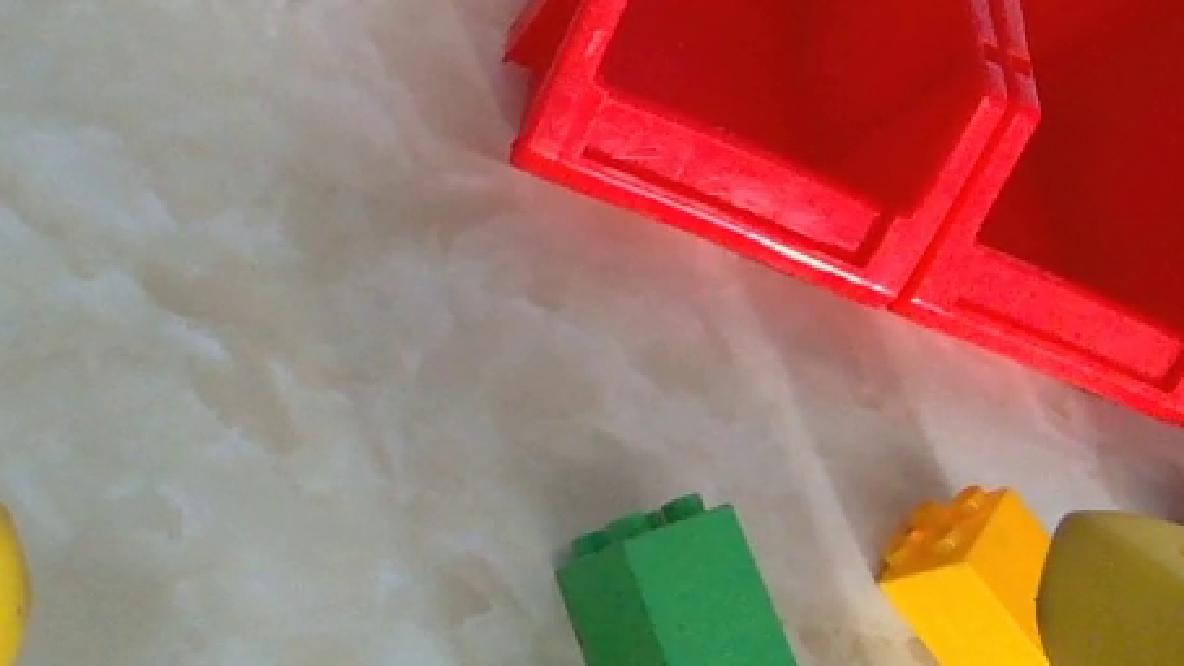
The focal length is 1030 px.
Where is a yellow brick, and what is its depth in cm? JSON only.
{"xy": [966, 560], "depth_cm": 25.3}
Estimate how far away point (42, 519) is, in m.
0.197
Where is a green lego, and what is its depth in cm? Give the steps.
Position in the image: (677, 625)
Edges: (582, 654), (763, 580)
Size in the image = √((763 − 582)² + (654 − 580)²) = 196 px
Actual size ≈ 4.3 cm
Distance from the camera = focal length × actual size ÷ size in the image = 1030 × 4.3 ÷ 196 = 22.6 cm
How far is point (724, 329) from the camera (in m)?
0.297
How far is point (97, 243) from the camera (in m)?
0.228
